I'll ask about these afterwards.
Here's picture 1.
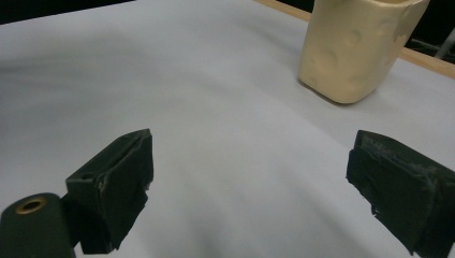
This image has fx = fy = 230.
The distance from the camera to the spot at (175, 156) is 0.215 m.
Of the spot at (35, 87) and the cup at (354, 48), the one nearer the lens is the cup at (354, 48).
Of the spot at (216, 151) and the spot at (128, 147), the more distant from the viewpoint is the spot at (216, 151).
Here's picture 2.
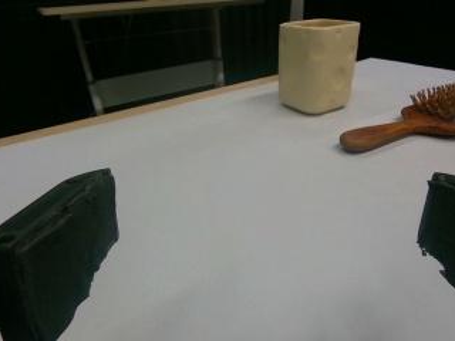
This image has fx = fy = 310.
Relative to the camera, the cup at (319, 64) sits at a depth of 0.375 m.
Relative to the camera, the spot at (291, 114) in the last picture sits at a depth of 0.428 m.
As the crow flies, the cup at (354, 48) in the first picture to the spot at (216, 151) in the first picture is 0.163 m.
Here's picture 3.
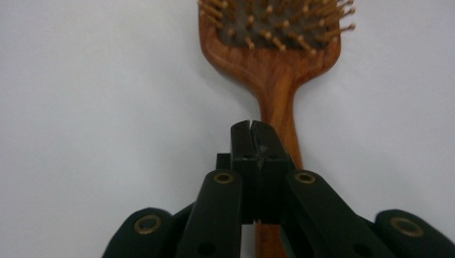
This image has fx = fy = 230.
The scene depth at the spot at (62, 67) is 0.127 m.
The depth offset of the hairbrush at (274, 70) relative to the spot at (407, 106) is -0.041 m.
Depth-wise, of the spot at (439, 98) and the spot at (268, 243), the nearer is the spot at (268, 243).
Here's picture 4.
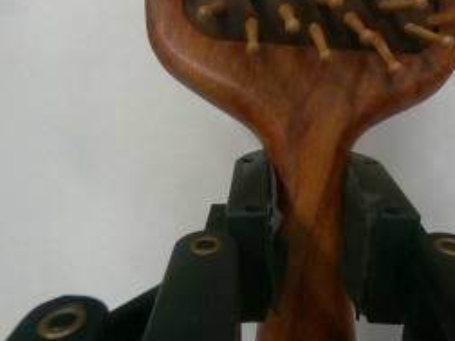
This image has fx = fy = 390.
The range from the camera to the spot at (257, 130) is 0.087 m.
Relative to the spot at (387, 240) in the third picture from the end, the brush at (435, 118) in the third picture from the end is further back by 0.137 m.
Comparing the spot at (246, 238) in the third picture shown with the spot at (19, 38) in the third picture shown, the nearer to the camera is the spot at (246, 238) in the third picture shown.
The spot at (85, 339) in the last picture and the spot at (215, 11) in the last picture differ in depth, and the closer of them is the spot at (85, 339) in the last picture.
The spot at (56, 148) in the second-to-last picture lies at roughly 0.118 m from the camera.
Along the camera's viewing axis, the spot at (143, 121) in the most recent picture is 0.200 m out.
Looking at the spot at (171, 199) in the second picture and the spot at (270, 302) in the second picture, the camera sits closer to the spot at (270, 302) in the second picture.
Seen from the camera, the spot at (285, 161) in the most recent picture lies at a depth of 0.085 m.
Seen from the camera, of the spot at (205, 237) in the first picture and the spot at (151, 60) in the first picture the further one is the spot at (151, 60) in the first picture.
